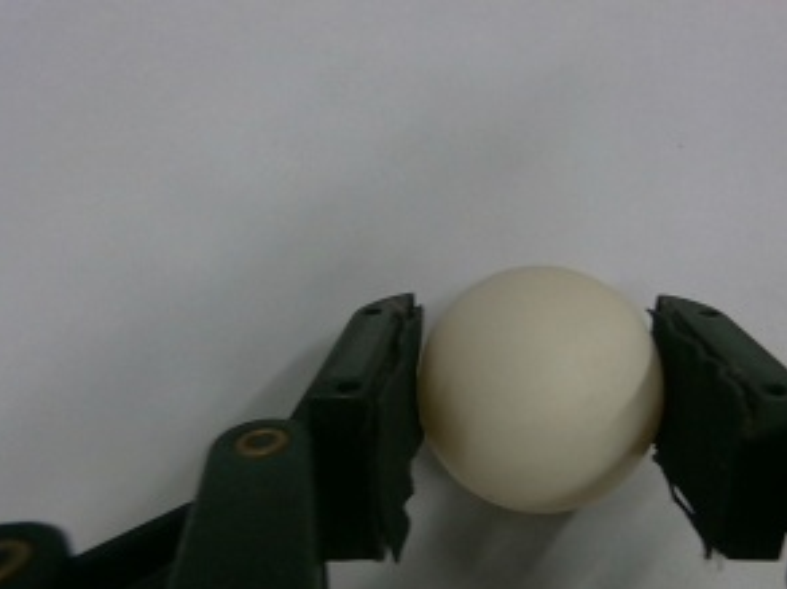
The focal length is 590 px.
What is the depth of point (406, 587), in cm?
10.6
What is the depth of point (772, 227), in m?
0.133
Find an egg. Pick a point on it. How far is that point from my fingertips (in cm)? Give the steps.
Where the fingertips would meet: pixel (530, 362), depth ≈ 11.4 cm
Egg: pixel (541, 369), depth ≈ 7.3 cm
Forward = object depth - fingertip depth = 7.3 - 11.4 = -4.1 cm
Right of the fingertips ≈ -0.2 cm
Down from the fingertips ≈ -0.2 cm
Straight-line distance = √(forward² + right² + down²) = √((-4.1)² + (-0.2)² + (-0.2)²) = 4.1 cm
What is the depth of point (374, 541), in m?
0.075
